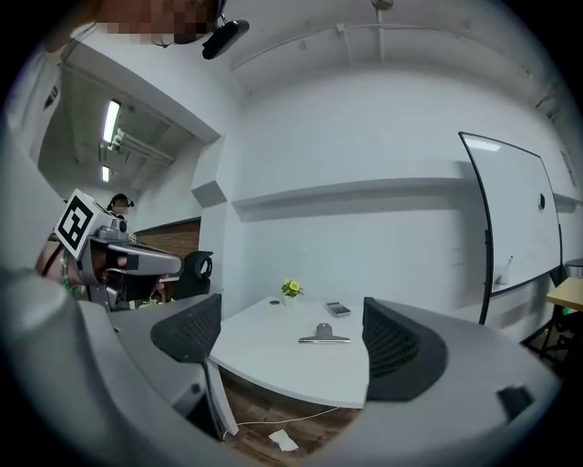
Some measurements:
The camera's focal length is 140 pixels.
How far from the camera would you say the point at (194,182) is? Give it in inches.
I'd say 43.5 inches.
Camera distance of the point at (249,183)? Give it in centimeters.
It's about 106.0 centimeters away.
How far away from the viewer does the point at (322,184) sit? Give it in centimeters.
I'd estimate 82.8 centimeters.
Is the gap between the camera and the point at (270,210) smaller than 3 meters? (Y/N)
Y
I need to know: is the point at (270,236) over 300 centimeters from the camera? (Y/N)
N
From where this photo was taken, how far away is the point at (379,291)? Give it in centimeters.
I'd say 74.9 centimeters.
